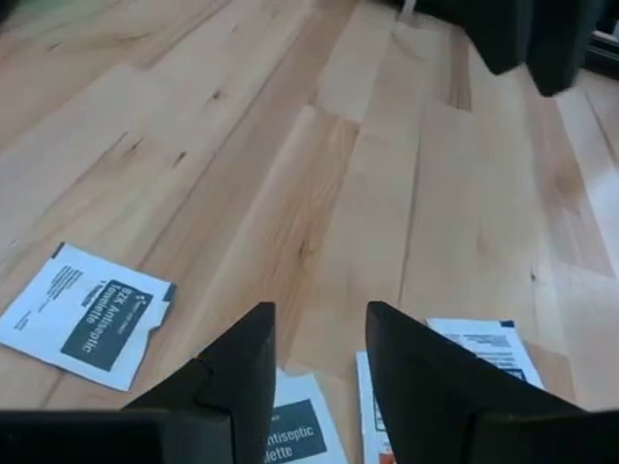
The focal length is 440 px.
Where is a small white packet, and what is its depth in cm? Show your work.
Position in the image: (80, 319)
Endpoints: (24, 289), (146, 338)
Apparent size = √((146 − 24)² + (338 − 289)²) = 131 px
Real size ≈ 5.4 cm
Distance = focal length × real size / apparent size = 440 × 5.4 / 131 = 18.1 cm
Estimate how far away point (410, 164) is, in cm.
29.9
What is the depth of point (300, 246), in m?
0.227
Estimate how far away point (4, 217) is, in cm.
19.9
